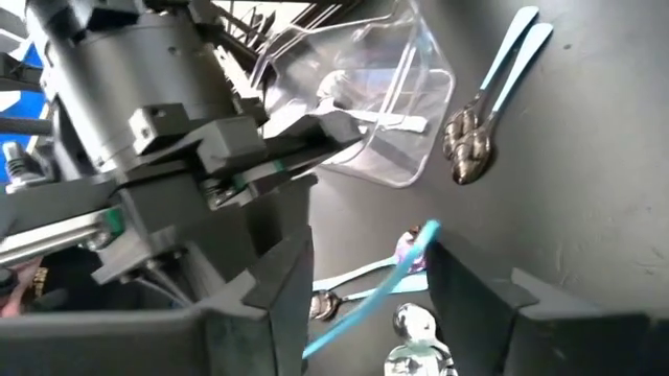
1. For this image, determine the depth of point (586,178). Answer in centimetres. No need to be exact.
Approximately 26 cm.
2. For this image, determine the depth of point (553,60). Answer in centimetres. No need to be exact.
Approximately 31 cm.
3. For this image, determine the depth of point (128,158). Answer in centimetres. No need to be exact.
Approximately 11 cm.
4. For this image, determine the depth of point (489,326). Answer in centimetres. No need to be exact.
Approximately 7 cm.
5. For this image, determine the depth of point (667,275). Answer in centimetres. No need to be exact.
Approximately 22 cm.
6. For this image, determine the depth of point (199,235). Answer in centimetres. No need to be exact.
Approximately 10 cm.
